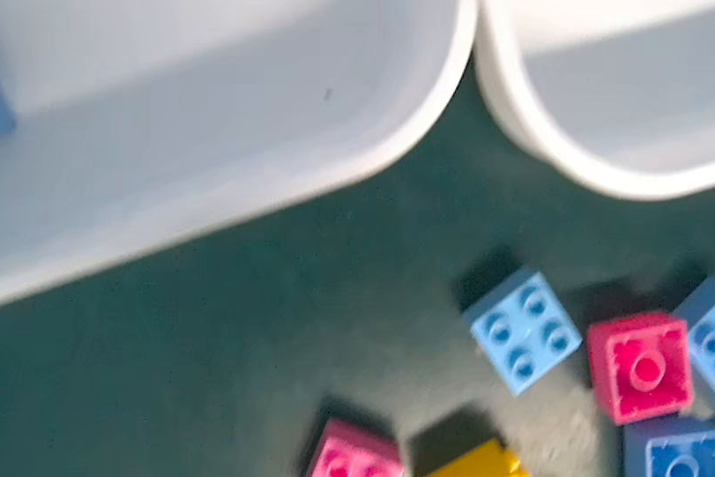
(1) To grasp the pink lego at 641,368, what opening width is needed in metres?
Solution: Roughly 0.038 m.
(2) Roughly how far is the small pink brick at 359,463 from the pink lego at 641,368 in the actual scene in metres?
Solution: Roughly 0.115 m.
